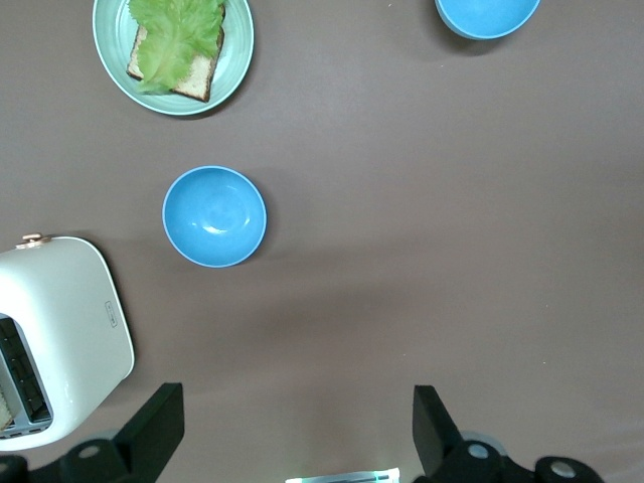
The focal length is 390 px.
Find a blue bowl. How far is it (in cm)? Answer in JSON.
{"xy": [213, 208], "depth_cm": 55.1}
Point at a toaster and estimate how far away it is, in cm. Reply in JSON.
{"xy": [65, 342], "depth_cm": 44.0}
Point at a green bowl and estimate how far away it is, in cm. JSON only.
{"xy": [115, 25], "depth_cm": 49.7}
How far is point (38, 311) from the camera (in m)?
0.412
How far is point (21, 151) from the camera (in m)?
0.533
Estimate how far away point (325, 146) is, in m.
0.546
